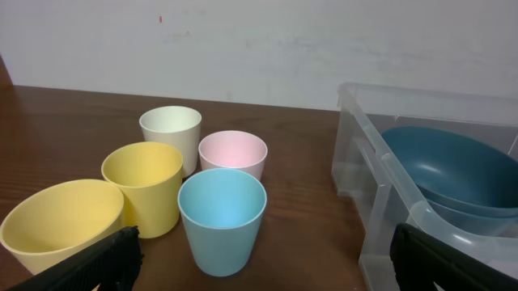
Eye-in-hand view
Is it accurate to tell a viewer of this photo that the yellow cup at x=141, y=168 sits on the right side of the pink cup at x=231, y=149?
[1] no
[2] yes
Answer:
1
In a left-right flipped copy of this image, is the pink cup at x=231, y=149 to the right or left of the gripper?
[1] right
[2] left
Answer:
1
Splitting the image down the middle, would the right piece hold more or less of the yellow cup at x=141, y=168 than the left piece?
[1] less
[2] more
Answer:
1
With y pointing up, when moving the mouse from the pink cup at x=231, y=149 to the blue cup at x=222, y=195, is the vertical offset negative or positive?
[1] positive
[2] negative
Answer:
2
